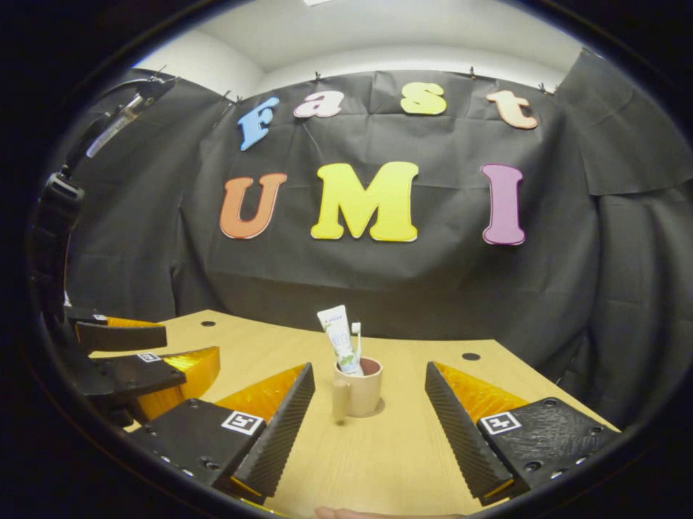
Would you say point column 297, row 332 lies more than 150 centimeters from where the camera is? Yes or no?
No
Looking at this photo, what's the depth of the cup at pixel column 359, row 386?
30.8 centimeters
Is distance camera to point column 316, row 295 smaller than 100 centimeters? Yes or no?
Yes
Say which is nearer to the lens: point column 214, row 313 or point column 478, row 349.
Point column 478, row 349
Given point column 382, row 189 and point column 472, row 371, return the one farther from the camera.
Point column 382, row 189
Can you measure point column 297, row 332 to the cup at pixel column 359, row 386?
46.5 centimeters
please estimate depth for point column 416, row 282
68.0 centimeters
